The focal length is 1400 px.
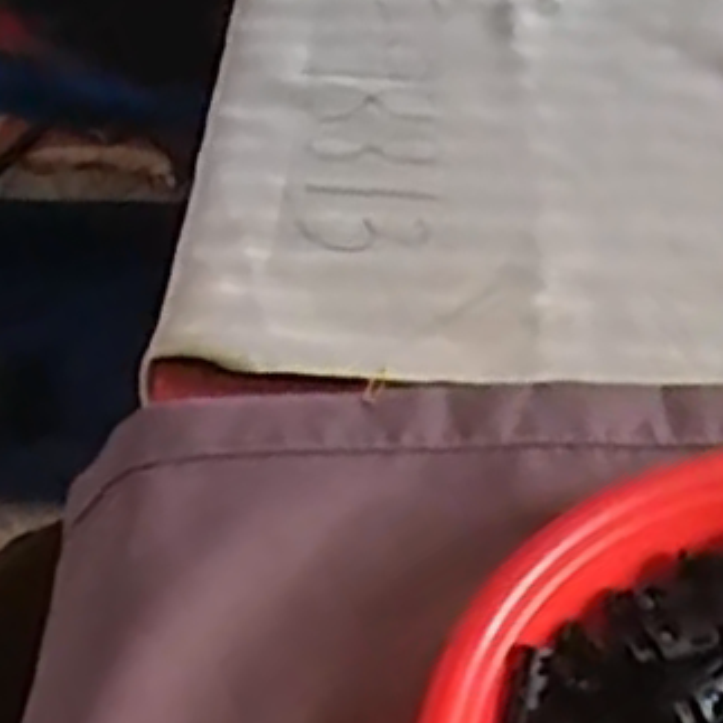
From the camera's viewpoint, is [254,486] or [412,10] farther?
[412,10]

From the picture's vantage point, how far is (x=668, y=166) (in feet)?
2.00

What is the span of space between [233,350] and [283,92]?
171 mm

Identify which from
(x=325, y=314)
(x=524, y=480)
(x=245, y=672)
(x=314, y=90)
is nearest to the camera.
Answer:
(x=245, y=672)

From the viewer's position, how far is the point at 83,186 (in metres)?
1.05

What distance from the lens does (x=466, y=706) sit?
403mm

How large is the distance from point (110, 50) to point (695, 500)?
799 mm

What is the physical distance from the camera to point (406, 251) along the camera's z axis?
580mm

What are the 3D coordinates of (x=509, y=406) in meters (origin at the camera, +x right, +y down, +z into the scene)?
(0.052, 0.016, 0.507)

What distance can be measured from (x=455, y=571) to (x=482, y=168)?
0.21m

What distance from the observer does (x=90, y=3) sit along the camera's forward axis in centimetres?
107.5

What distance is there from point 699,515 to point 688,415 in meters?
0.06

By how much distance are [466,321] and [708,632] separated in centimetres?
16.9

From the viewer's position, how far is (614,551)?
1.466ft

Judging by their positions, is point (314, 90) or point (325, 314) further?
point (314, 90)

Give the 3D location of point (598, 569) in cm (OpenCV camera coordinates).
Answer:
(7.3, 6.4, 44.5)

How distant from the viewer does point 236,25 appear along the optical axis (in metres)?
0.71

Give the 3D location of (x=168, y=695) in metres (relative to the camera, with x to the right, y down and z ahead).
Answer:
(-0.058, 0.099, 0.423)

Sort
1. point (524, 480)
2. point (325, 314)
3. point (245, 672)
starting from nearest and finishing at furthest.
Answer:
point (245, 672), point (524, 480), point (325, 314)

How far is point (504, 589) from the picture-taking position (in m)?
0.43

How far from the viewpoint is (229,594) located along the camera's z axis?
45.4 cm

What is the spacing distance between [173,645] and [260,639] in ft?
0.09

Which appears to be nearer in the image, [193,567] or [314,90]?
[193,567]
